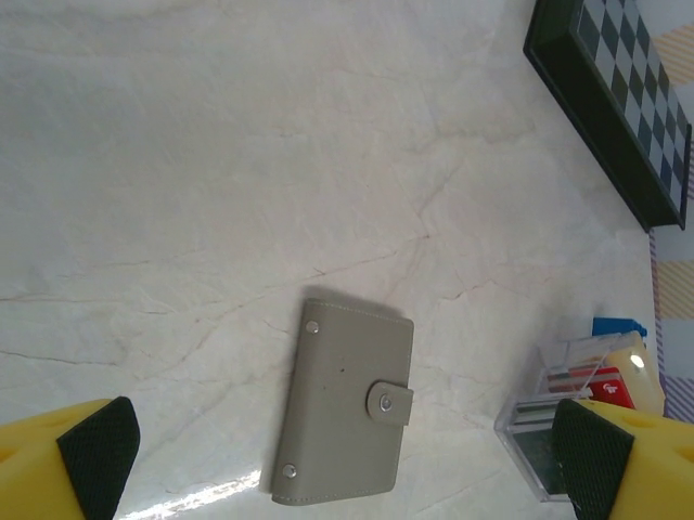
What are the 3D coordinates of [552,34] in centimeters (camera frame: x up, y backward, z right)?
(21.4, -39.6, 19.9)

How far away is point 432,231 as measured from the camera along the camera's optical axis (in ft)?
1.012

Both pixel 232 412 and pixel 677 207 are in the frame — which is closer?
pixel 232 412

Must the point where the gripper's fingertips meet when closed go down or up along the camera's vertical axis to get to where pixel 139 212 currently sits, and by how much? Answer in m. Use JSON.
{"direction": "up", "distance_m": 0.057}

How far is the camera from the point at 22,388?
158mm

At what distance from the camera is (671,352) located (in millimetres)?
636

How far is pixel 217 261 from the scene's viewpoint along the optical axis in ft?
0.684

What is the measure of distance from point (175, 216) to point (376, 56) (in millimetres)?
178

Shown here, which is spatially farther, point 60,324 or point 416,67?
point 416,67

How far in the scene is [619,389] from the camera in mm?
335

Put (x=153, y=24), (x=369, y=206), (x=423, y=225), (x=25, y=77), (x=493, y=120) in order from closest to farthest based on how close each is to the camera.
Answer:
(x=25, y=77), (x=153, y=24), (x=369, y=206), (x=423, y=225), (x=493, y=120)

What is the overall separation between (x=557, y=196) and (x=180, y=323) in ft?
1.287

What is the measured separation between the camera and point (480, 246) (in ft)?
1.132

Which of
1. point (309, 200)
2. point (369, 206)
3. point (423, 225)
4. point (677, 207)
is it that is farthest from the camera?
point (677, 207)

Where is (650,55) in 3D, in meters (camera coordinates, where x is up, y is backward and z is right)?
(0.257, -0.526, 0.386)

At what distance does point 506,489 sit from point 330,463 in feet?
0.663

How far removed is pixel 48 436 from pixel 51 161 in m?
0.137

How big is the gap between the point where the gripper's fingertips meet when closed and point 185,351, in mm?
127

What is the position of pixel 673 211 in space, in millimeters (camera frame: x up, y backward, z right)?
(64, -547, 433)

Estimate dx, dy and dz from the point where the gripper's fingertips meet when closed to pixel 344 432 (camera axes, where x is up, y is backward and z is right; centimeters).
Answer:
(-5.9, -14.0, 0.1)

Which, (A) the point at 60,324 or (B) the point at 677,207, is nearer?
(A) the point at 60,324

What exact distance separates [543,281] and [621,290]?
7.73 inches

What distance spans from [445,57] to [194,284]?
26.2 cm

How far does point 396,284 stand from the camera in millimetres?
283

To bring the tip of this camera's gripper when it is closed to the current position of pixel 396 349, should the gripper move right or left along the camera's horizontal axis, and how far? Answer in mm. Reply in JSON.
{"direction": "right", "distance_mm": 33}

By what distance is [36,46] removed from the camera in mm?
168

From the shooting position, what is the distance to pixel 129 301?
0.600ft
